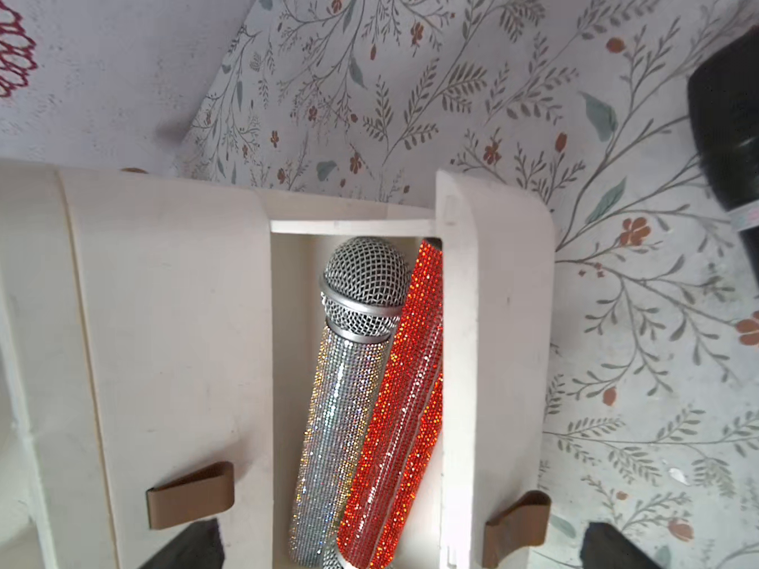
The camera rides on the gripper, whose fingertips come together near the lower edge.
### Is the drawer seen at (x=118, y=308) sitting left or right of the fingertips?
left

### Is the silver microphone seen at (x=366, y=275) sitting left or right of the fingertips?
left

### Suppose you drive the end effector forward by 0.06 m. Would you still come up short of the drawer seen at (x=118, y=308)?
yes

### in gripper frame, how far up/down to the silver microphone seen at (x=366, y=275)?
up: 25 mm

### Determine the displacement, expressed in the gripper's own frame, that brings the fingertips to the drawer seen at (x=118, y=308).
left: 119 mm, up: 25 mm, forward: 82 mm

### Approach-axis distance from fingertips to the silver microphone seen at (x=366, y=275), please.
121 mm

